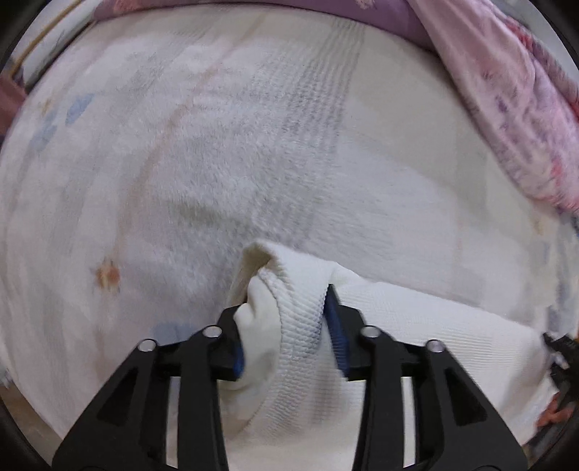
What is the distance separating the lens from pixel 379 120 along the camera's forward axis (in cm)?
21.0

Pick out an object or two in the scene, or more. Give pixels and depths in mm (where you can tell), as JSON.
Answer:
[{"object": "fluffy white blanket", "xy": [217, 163], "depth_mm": 190}, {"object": "white ribbed knit garment", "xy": [416, 319]}]

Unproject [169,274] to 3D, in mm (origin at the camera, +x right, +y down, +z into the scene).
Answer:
(-106, 36, 173)

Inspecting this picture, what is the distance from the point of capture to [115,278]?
16.7 cm

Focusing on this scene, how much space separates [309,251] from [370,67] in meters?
0.259

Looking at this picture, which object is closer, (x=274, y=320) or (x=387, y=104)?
(x=274, y=320)

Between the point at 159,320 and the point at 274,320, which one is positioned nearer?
the point at 274,320

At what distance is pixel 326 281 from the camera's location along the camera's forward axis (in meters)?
0.122

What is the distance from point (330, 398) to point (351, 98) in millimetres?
281

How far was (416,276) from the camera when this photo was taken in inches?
6.97

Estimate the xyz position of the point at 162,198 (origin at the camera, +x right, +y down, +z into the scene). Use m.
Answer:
(-0.119, -0.033, 0.182)

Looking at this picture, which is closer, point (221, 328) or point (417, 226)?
point (221, 328)

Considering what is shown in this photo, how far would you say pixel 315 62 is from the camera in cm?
21.6

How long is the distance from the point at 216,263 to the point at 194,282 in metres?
0.027

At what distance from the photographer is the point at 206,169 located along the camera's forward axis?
0.618ft

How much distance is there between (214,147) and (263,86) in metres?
0.092

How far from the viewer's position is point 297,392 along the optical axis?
106 mm

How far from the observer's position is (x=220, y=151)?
0.192 m
